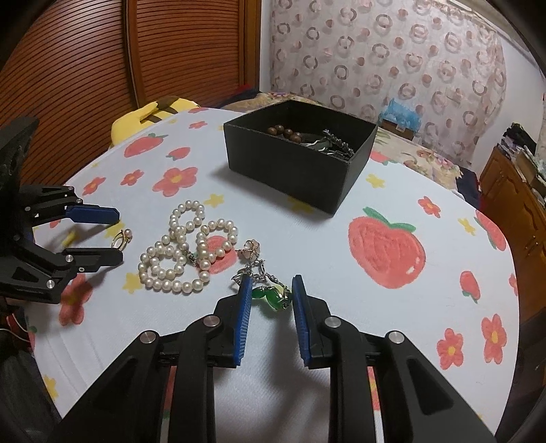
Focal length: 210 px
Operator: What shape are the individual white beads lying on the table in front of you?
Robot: Round, like little balls
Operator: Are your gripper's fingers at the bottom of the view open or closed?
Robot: They are partly open, with a gap between the two fingertips.
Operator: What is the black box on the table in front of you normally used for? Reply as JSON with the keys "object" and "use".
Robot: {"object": "black box", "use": "holding and storing small items"}
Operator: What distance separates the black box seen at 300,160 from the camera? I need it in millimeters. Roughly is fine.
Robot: 163 millimetres
